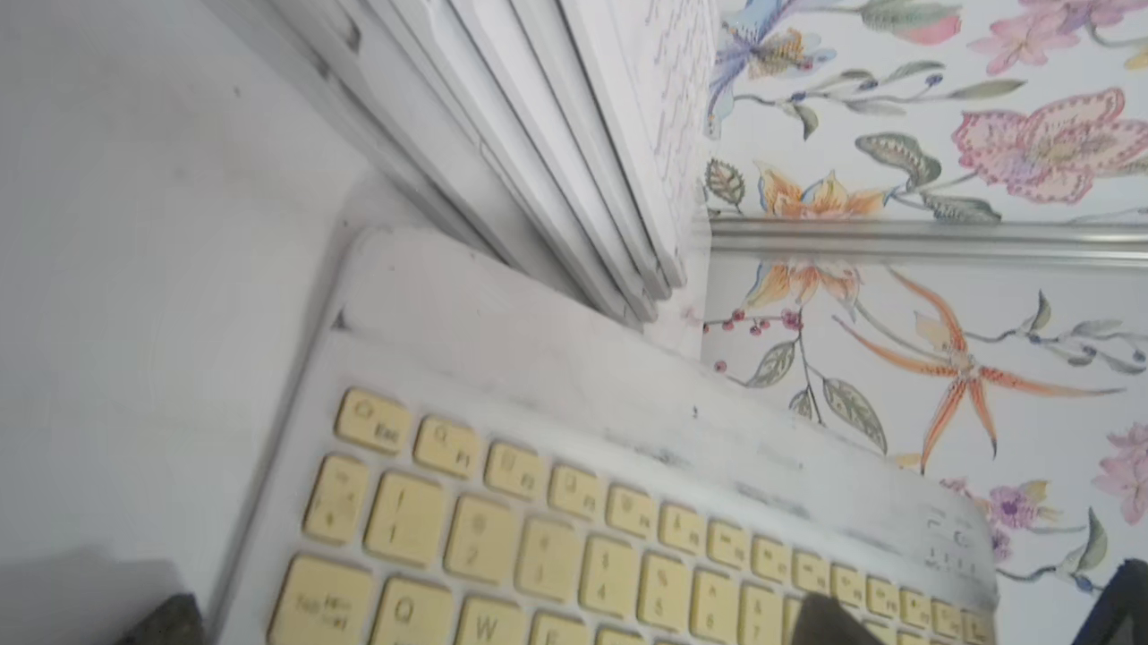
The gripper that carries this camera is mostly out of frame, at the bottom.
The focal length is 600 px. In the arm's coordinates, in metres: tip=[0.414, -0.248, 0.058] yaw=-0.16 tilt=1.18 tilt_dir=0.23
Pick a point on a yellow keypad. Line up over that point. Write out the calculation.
Yellow keypad: pixel (375, 423)
Where the gripper would land: (339, 584)
Error right in the image ≈ 0.013 m
Error up in the image ≈ 0.023 m
Image right, in the arm's axes = (cos(yaw), sin(yaw)) = (cos(-0.16), sin(-0.16)) = (0.987, -0.159)
Image up, in the arm's axes = (-sin(yaw), cos(yaw)) = (0.159, 0.987)
Move = error right · image right + error up · image up = 0.013 · (0.987, -0.159) + 0.023 · (0.159, 0.987) = (0.016, 0.021) m
New position = tip + move = (0.414, -0.248) + (0.016, 0.021) = (0.430, -0.227) m
Length of the move = √(0.016² + 0.021²) = 0.026 m
Lined up already (within 0.02 m)? 0.026 ≥ 0.02, so no
